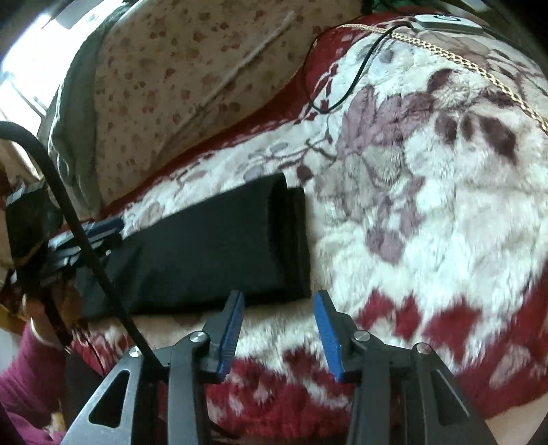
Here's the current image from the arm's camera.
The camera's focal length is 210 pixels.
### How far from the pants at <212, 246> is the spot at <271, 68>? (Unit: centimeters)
Approx. 38.2 cm

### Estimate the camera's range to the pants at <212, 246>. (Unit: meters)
Approx. 0.174 m

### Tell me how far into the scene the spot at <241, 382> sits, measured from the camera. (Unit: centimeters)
Approx. 13.5 cm

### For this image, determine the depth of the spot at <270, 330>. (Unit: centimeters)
Approx. 14.6 cm

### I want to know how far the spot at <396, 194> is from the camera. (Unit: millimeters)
Approx. 124 mm

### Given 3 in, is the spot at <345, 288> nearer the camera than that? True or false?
False

